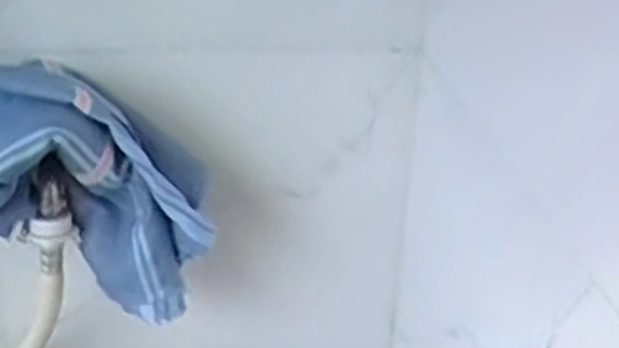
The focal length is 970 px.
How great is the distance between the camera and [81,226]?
2.428 feet

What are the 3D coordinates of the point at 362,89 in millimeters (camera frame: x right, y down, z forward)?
(44, -71, 816)

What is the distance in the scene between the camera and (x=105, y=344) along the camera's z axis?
0.873 m

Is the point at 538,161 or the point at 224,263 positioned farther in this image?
the point at 224,263

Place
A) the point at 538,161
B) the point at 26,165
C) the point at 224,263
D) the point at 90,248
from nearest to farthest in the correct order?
the point at 538,161
the point at 26,165
the point at 90,248
the point at 224,263

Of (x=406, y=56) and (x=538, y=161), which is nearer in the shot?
(x=538, y=161)

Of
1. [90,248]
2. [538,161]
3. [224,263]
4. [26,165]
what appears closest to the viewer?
[538,161]

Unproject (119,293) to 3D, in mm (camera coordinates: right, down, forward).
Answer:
(-150, 94, 757)

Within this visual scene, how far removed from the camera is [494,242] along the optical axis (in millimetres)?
619

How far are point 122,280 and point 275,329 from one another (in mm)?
177

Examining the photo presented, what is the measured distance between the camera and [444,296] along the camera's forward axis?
740mm

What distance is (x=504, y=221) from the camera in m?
0.604

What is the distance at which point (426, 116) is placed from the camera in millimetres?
812

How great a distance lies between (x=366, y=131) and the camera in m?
0.823

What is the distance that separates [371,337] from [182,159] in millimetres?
244

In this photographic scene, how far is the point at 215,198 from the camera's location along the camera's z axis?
32.00 inches

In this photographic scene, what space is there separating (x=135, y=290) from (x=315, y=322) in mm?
191

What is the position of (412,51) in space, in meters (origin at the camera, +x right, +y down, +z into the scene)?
(0.086, -0.102, 0.816)

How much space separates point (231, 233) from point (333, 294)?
4.35 inches

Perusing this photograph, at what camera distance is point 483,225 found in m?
0.663

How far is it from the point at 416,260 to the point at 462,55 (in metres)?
0.185

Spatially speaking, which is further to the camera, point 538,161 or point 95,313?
point 95,313

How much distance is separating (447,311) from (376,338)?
0.176 meters
